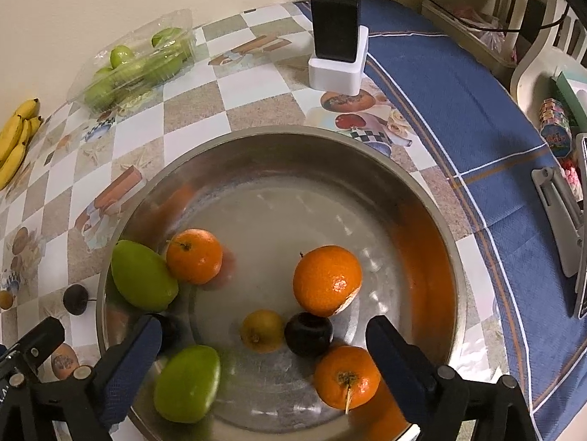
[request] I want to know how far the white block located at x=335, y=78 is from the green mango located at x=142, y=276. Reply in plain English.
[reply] roughly 22.5 centimetres
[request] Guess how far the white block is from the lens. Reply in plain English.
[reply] The depth is 19.4 centimetres.
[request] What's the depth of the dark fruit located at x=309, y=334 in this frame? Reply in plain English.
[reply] I'd say 13.4 centimetres.
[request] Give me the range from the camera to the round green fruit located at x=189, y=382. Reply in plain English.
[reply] About 13.1 centimetres from the camera.
